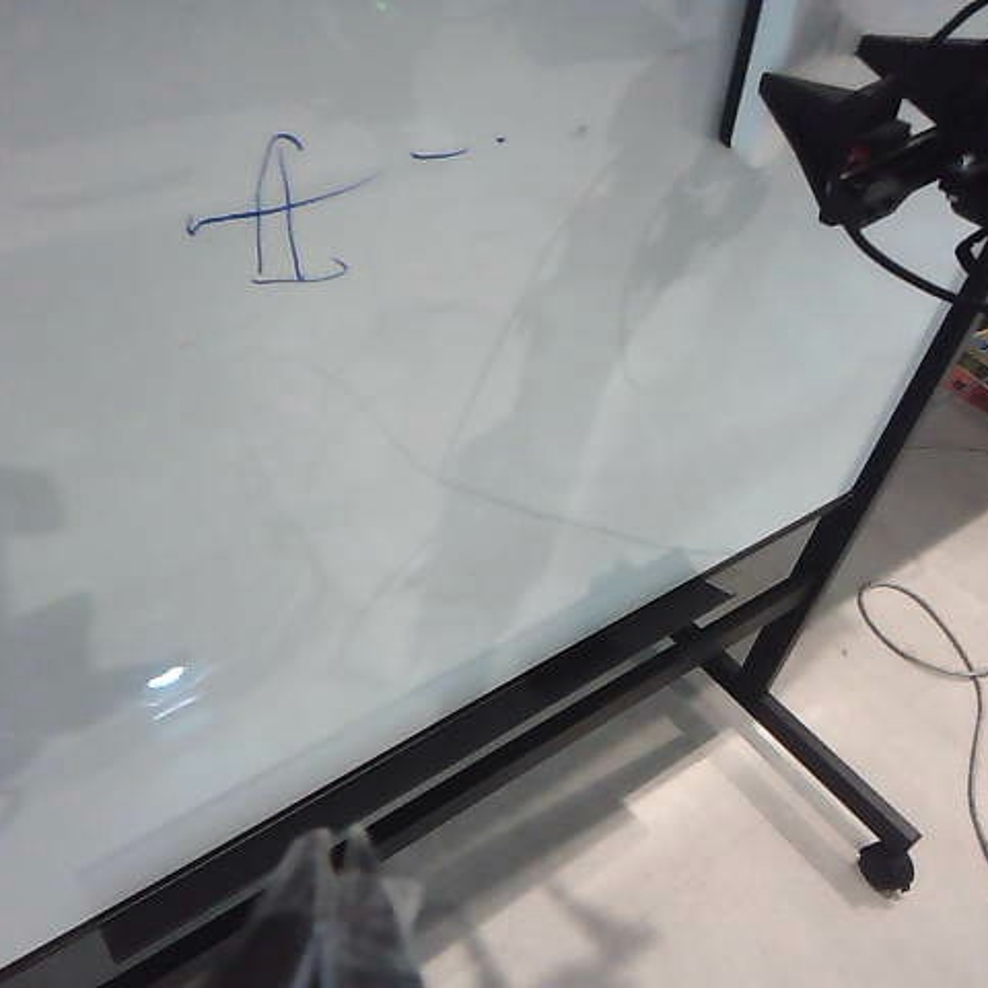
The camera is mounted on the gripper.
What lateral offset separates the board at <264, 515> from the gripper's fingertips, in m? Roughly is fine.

Left: 0.08 m.

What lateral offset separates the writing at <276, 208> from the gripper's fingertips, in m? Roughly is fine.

Left: 0.05 m.

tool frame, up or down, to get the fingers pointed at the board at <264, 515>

Down.

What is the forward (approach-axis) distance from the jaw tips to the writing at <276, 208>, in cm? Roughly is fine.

31 cm.

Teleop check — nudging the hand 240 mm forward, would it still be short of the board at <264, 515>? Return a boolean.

True

